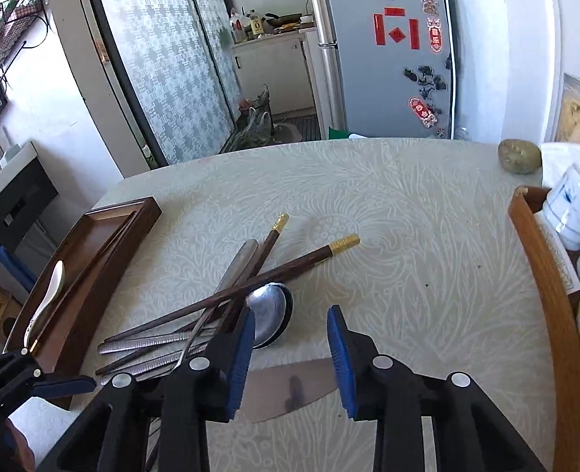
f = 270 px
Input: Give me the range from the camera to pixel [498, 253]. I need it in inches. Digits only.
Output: 7.0
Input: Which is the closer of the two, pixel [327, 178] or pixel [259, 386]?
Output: pixel [259, 386]
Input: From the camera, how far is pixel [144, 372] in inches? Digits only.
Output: 6.8
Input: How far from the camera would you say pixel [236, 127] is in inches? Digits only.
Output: 70.3
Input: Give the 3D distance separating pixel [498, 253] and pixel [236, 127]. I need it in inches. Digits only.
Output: 74.1
